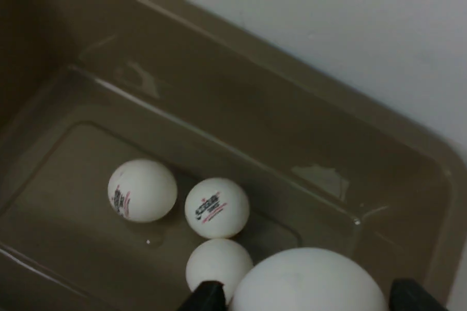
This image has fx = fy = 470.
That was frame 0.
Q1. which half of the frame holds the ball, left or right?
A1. left

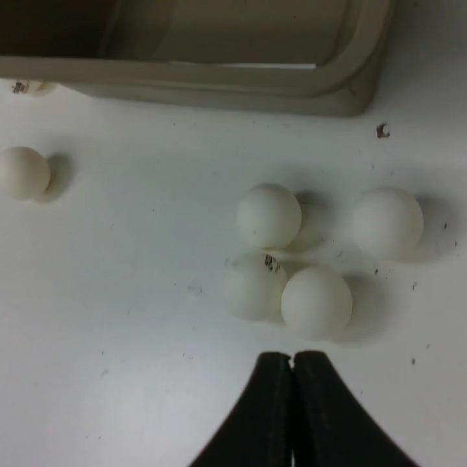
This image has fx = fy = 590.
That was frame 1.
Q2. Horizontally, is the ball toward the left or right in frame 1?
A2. right

